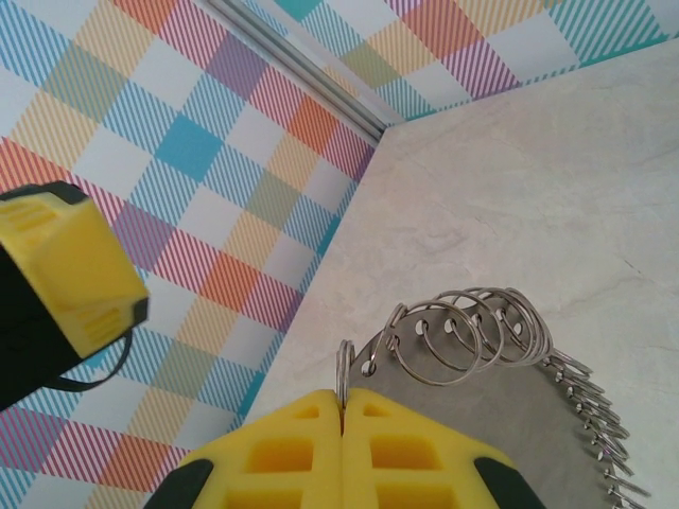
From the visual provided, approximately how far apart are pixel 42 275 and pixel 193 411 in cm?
73.4

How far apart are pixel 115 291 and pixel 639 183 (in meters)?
0.44

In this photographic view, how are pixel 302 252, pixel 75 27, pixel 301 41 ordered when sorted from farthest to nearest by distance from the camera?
pixel 302 252
pixel 301 41
pixel 75 27

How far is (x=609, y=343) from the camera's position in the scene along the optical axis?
33.5 cm

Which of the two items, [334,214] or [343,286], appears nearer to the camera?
[343,286]

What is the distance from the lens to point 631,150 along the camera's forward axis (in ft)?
1.31

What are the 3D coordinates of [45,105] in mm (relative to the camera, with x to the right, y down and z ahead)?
(-429, -223, 612)

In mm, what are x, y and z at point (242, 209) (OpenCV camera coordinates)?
(-170, -86, 768)

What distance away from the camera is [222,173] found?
29.37 inches

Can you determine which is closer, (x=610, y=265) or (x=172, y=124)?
(x=610, y=265)

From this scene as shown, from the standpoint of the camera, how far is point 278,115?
0.79 meters

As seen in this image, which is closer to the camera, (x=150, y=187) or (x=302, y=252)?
(x=150, y=187)

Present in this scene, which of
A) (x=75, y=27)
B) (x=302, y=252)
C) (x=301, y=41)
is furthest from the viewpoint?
(x=302, y=252)

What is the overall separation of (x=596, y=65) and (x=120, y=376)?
0.81 meters

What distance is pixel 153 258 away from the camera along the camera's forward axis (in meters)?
0.70

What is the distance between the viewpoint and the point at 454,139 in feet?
2.09

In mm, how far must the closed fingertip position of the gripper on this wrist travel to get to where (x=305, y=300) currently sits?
678

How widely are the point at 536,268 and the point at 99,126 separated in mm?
652

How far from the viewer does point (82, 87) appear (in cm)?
63.3

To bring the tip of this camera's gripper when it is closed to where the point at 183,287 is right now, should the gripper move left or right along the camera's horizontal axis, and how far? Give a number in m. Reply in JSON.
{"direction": "left", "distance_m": 0.265}

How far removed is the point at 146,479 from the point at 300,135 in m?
0.69

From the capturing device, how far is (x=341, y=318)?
64.8 cm

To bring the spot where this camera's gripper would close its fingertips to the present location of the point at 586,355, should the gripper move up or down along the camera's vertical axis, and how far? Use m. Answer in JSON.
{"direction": "down", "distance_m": 0.048}

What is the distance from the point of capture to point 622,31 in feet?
1.51

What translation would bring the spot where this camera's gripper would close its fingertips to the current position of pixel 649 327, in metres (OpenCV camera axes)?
(0.242, 0.020, 0.225)

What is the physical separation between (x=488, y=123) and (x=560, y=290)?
30.1 centimetres

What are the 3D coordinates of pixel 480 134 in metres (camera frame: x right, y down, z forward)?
(0.209, -0.175, 0.596)
